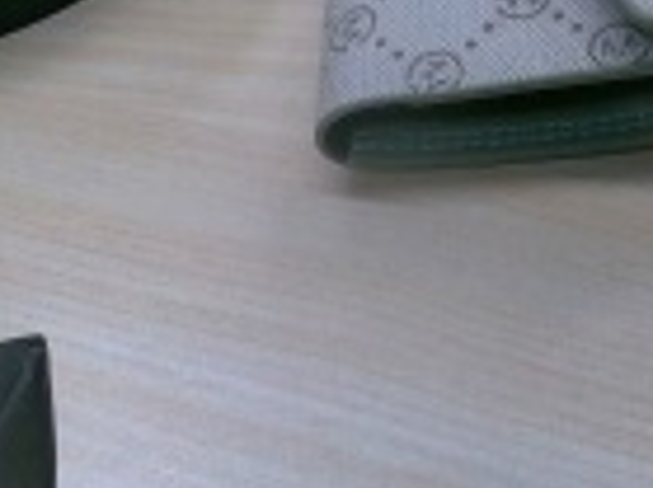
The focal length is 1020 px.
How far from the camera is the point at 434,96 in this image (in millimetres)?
157

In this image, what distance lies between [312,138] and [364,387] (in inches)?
1.98

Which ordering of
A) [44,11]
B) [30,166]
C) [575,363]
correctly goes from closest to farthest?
[575,363] < [30,166] < [44,11]

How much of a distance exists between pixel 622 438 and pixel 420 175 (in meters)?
0.056

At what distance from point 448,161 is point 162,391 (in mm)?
59

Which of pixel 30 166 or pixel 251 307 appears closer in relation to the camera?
pixel 251 307

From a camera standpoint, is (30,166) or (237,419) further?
(30,166)

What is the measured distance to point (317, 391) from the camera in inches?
6.02

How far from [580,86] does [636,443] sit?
5.8 centimetres

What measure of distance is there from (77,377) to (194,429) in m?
0.023

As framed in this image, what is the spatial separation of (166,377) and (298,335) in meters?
0.022

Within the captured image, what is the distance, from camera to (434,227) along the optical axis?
0.166 metres

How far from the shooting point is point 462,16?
16.3 centimetres

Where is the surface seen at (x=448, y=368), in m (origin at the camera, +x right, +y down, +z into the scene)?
(0.018, 0.019, 0.151)

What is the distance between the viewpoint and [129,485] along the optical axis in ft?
0.492

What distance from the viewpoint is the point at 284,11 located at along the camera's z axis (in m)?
0.201

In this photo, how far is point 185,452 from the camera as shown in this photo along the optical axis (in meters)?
0.151

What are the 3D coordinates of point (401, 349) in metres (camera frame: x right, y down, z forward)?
(0.011, 0.016, 0.154)

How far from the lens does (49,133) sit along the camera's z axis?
19.5 centimetres

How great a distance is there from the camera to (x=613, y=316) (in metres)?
0.151

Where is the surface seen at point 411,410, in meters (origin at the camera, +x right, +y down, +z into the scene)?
(0.012, 0.025, 0.148)

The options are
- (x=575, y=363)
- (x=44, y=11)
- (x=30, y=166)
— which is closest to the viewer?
(x=575, y=363)

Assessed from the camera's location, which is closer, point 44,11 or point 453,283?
point 453,283
